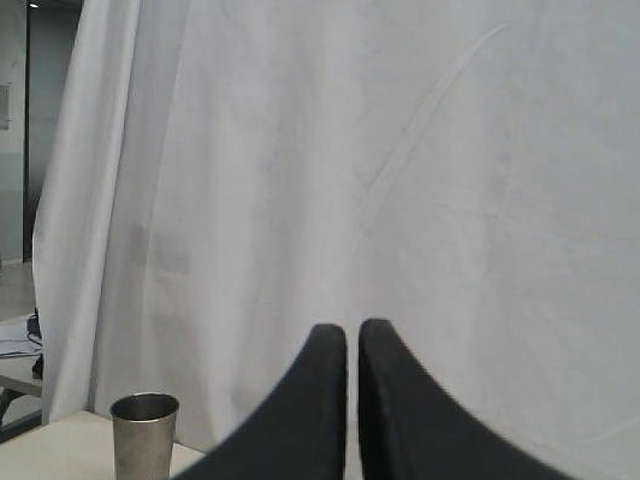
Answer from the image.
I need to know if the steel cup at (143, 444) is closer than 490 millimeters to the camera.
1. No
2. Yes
1. No

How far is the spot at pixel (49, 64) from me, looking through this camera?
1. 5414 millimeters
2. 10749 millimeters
1. 5414 millimeters

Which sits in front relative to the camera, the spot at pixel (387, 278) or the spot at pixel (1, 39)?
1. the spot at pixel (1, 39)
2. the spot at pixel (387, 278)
2. the spot at pixel (387, 278)

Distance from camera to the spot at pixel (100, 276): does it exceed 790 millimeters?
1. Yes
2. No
1. Yes

